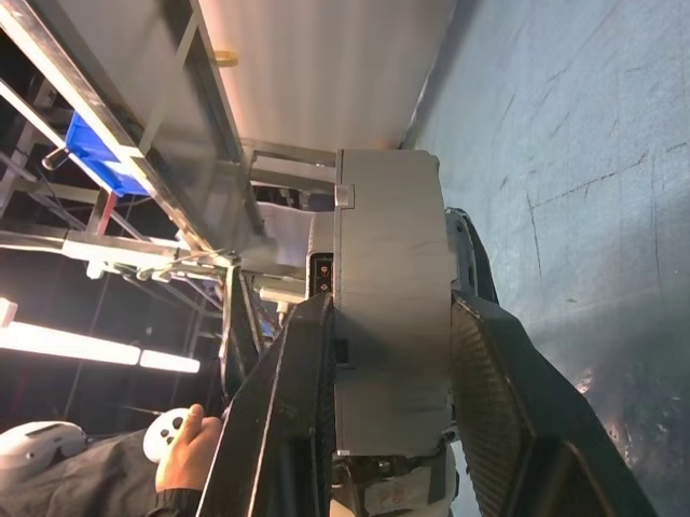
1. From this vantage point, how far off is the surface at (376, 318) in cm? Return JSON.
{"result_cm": 8.9}
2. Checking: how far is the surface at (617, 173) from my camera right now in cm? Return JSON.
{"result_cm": 18.3}
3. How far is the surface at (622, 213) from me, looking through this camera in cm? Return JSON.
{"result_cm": 17.5}
